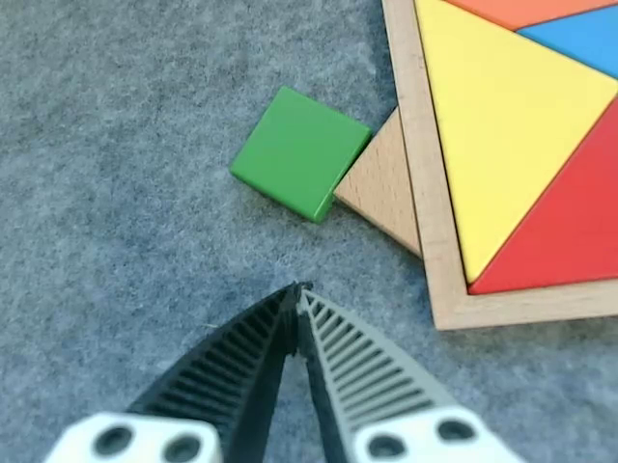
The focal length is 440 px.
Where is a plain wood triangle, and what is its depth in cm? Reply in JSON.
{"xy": [381, 183], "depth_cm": 13.8}
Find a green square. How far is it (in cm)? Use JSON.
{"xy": [299, 152], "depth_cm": 14.5}
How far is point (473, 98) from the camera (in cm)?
13.3
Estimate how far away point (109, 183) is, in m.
0.18
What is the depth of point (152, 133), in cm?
17.6
